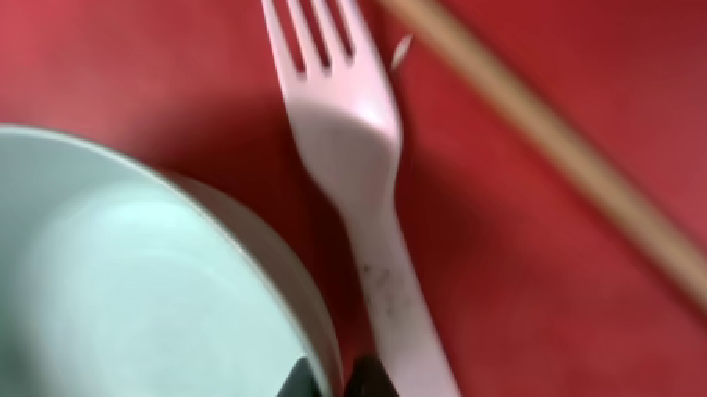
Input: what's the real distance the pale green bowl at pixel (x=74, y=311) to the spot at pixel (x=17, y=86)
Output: approx. 62 mm
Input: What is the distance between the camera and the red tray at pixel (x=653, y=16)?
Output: approx. 116 mm
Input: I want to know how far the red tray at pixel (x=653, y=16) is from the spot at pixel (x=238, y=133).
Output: approx. 101 mm
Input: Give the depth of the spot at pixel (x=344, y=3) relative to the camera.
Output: approx. 120 mm
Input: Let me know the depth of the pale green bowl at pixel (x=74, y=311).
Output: approx. 126 mm
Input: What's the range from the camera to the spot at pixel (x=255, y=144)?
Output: approx. 128 mm
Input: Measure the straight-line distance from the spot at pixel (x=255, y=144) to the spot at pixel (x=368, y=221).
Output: approx. 34 mm
